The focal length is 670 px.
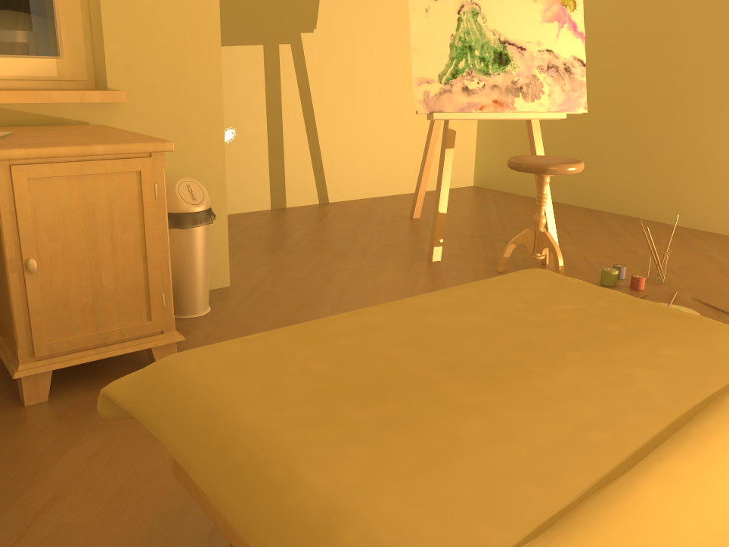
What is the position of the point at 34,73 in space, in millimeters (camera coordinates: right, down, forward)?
(-1192, -721, 2421)

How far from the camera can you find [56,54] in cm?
247

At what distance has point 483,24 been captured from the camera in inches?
133

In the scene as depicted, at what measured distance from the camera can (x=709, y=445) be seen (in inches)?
32.8

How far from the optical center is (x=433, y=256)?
135 inches

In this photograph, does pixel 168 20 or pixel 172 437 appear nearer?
pixel 172 437

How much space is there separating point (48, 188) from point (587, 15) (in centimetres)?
407

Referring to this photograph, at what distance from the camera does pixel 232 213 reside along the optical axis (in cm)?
446

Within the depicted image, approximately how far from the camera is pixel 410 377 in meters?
1.15

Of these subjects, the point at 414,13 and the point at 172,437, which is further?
the point at 414,13

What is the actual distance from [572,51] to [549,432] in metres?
3.09

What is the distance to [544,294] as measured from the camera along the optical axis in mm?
1597

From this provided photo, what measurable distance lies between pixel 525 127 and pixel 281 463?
4776mm

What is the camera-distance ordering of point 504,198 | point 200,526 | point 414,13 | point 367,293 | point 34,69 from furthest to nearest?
point 504,198
point 414,13
point 367,293
point 34,69
point 200,526

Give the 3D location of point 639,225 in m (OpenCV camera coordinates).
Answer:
(1.80, -0.32, 4.39)

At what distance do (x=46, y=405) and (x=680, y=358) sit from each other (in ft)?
5.37

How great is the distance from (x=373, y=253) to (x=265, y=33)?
1746mm

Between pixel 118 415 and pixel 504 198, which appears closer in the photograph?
pixel 118 415

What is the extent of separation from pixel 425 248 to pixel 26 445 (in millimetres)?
2386

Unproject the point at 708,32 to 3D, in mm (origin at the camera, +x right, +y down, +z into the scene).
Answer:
(2084, -1458, 4053)

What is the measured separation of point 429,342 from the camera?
4.26 feet

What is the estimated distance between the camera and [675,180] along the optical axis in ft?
14.3

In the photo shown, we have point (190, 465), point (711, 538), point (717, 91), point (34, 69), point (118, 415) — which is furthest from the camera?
point (717, 91)
